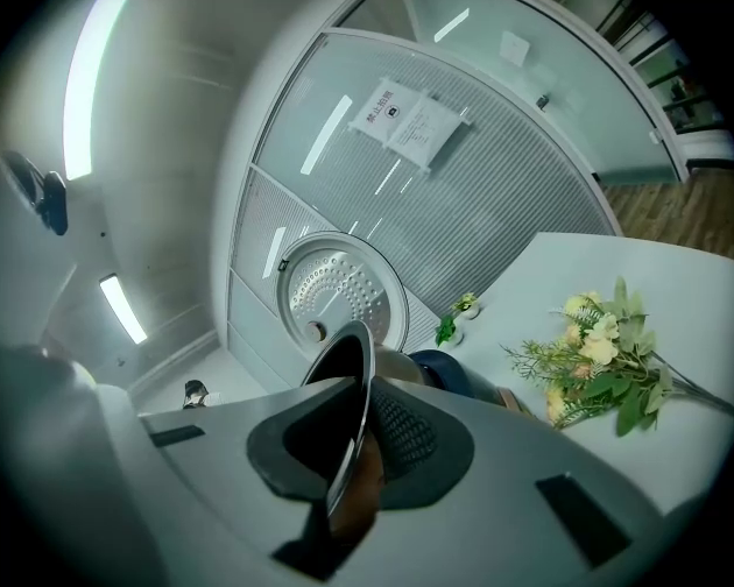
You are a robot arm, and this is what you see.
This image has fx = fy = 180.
[request] Work out how far the surface at (224, 313) is from the camera's viewpoint.
[1] 2.16 meters
[2] 1.02 meters
[reply] 1
[request] I'd like the distance from the camera to the surface at (295, 376).
[1] 2.00 meters
[2] 0.51 meters
[3] 1.01 meters
[reply] 1
[request] Which one is more distant from the lens: the surface at (277, 374) or the surface at (235, 275)?
[1] the surface at (277, 374)
[2] the surface at (235, 275)
[reply] 1
